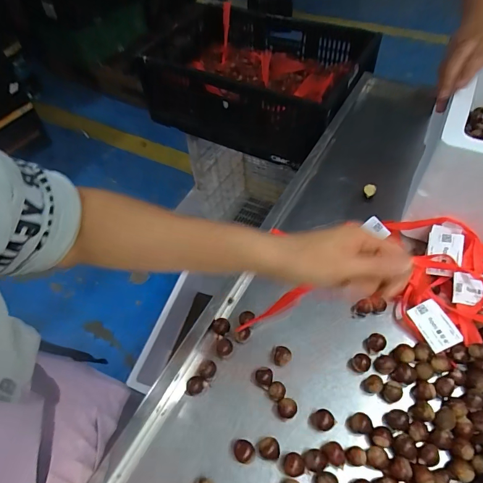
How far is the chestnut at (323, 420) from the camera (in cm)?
41.9
